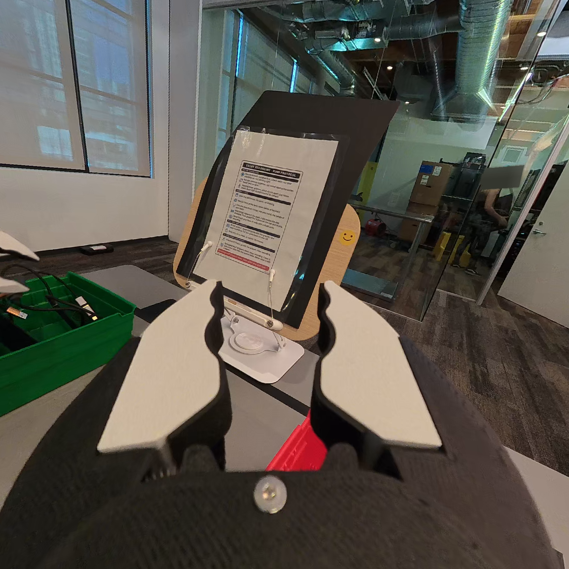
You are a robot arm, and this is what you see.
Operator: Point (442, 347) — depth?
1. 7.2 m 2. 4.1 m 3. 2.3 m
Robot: 3. 2.3 m
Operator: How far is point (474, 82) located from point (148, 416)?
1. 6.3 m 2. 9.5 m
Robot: 1. 6.3 m
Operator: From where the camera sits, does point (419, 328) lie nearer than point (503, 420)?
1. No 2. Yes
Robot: 1. No
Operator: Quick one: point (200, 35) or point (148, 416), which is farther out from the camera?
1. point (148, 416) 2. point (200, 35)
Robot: 2. point (200, 35)
